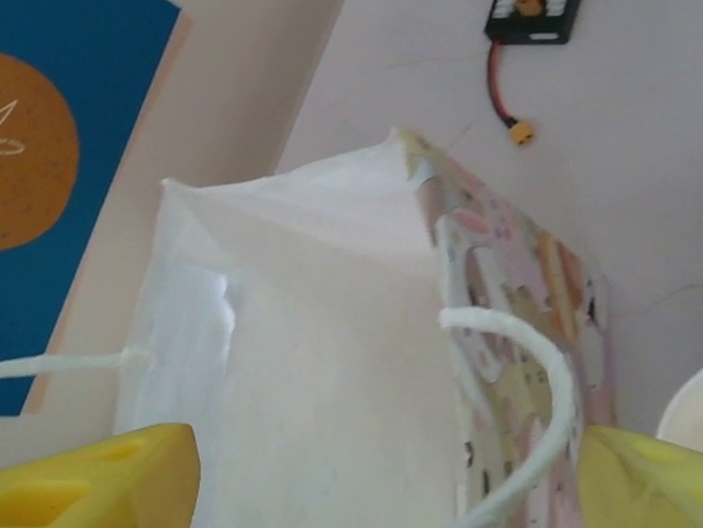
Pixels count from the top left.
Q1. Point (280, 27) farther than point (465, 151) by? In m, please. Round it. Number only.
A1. 0.14

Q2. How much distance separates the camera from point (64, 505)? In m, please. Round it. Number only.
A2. 0.07

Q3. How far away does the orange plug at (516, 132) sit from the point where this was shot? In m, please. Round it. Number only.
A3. 0.42

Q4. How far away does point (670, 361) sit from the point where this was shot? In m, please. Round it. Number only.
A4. 0.34

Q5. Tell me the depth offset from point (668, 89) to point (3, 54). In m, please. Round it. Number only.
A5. 0.07

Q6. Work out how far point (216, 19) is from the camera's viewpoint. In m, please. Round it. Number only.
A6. 0.55

